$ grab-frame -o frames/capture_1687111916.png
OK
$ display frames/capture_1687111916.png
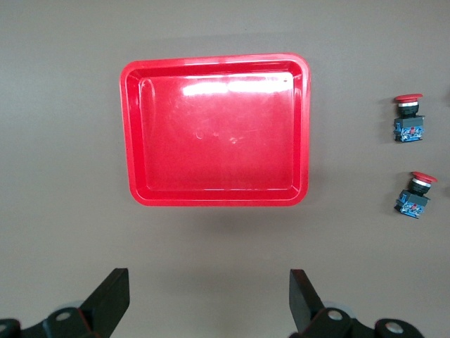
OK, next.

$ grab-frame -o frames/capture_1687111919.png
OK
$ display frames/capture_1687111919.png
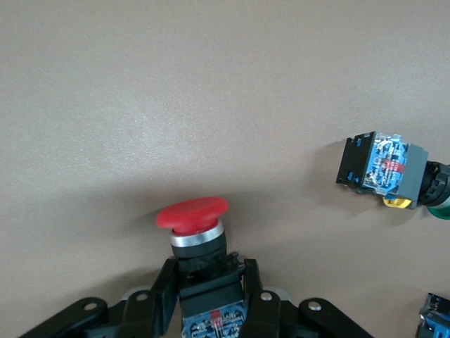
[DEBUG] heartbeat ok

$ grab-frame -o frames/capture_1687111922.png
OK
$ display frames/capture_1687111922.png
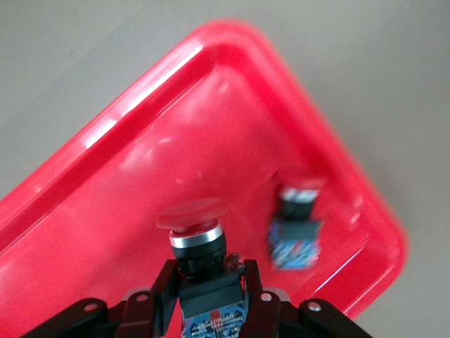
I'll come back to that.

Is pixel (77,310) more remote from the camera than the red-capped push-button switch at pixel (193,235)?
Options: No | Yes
No
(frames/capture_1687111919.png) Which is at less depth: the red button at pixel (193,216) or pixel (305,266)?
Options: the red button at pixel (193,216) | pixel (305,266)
the red button at pixel (193,216)
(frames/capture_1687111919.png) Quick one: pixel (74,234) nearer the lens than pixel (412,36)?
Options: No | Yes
Yes
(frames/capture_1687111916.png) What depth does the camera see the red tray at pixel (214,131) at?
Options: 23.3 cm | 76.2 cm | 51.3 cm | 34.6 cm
51.3 cm
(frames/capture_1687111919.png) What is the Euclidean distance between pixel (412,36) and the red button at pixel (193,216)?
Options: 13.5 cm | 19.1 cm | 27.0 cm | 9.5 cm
19.1 cm
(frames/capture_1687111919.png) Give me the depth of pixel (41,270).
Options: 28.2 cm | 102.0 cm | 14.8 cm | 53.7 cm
14.8 cm
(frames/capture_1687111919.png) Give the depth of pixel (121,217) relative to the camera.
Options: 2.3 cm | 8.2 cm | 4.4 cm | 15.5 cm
15.5 cm
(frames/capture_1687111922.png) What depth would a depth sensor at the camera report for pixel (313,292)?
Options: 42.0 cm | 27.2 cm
27.2 cm
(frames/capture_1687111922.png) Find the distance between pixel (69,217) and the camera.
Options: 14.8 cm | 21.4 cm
21.4 cm
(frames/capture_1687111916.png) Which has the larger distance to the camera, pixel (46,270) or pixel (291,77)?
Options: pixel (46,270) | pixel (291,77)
pixel (46,270)
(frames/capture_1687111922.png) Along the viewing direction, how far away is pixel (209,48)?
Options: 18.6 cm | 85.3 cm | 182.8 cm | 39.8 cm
18.6 cm
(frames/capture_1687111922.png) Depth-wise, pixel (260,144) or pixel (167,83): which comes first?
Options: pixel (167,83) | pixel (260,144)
pixel (167,83)
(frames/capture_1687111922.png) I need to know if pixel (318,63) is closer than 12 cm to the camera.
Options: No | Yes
No
